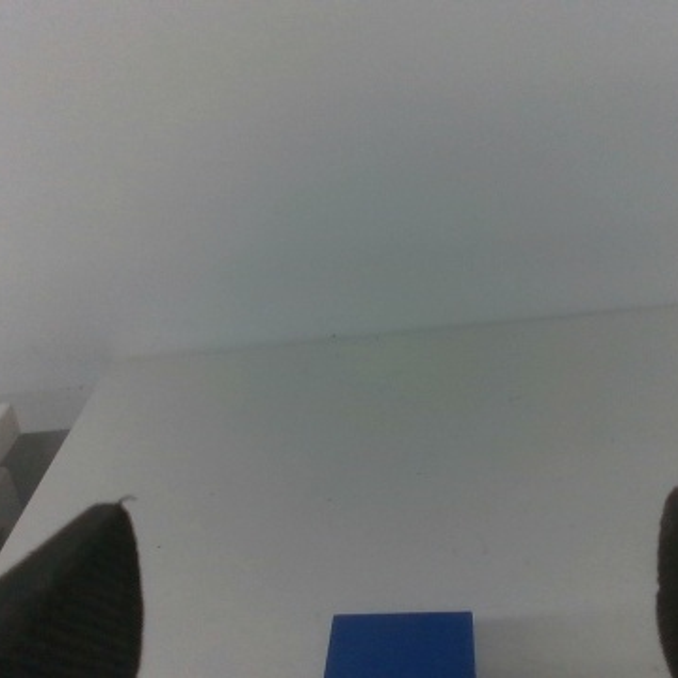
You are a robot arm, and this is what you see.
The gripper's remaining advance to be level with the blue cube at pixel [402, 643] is 13.6 centimetres.
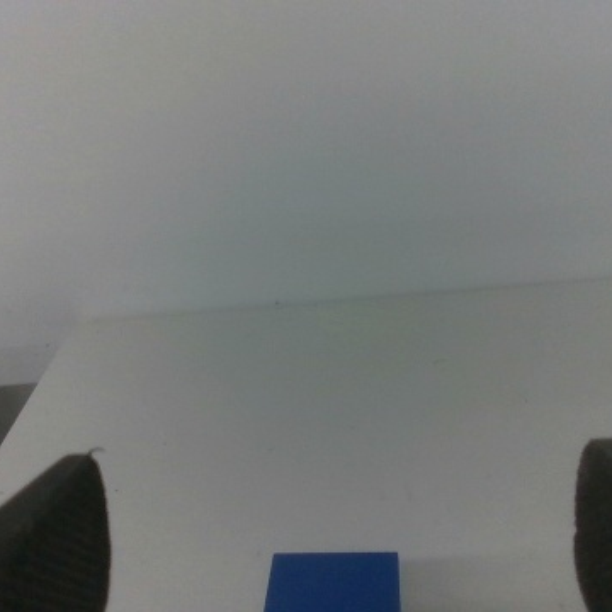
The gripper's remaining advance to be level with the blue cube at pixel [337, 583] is 13.5 centimetres.
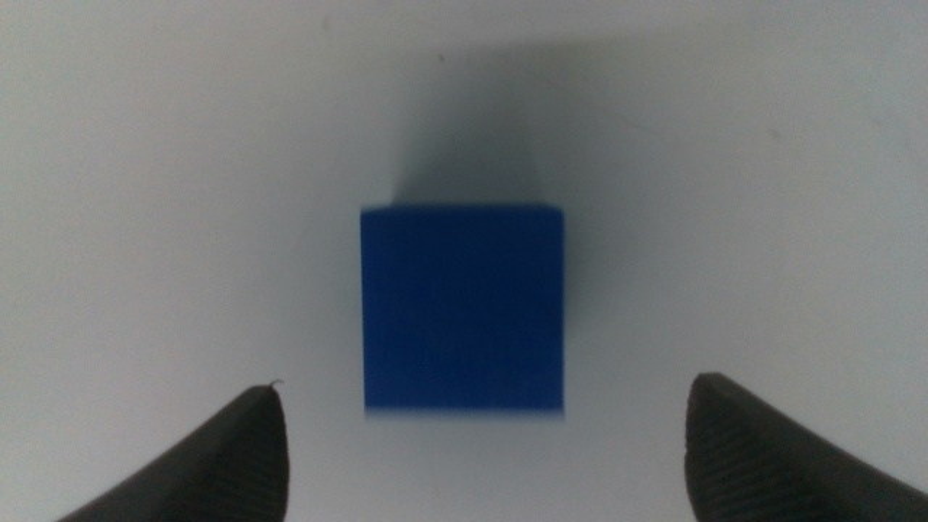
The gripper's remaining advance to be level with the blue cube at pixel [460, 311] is 4.7 centimetres.
